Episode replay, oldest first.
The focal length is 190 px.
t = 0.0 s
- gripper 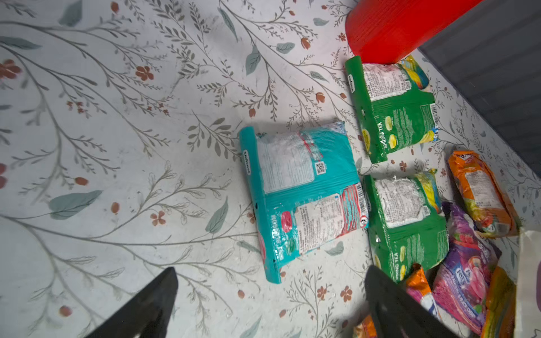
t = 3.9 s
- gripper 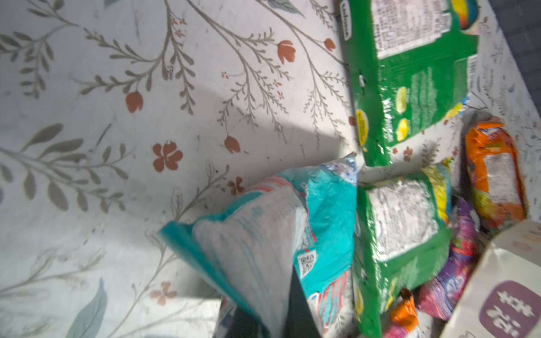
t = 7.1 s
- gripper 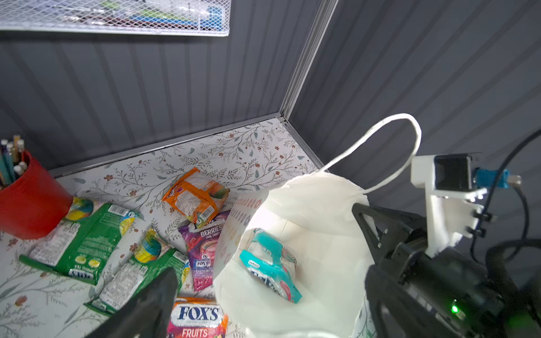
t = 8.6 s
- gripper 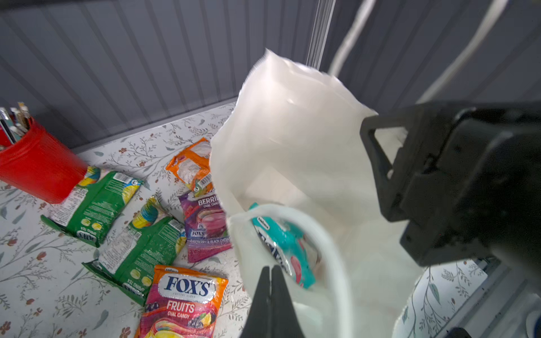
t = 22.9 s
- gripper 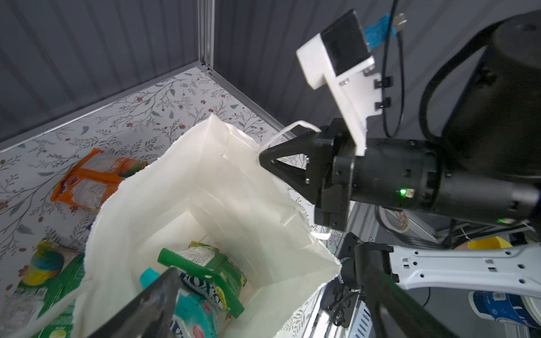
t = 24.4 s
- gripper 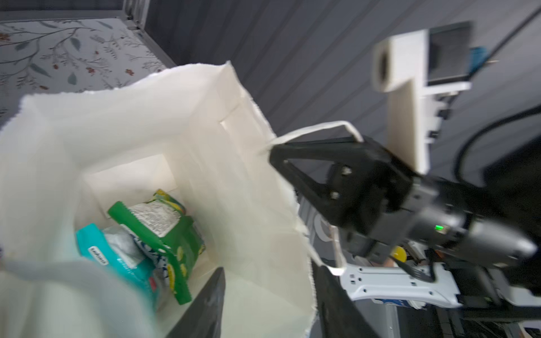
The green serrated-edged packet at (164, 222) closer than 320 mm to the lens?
yes
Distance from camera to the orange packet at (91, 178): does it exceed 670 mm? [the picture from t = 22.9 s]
no
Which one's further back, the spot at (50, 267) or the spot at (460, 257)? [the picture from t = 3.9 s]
spot at (460, 257)
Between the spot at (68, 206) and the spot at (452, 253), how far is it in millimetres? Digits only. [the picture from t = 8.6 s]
589
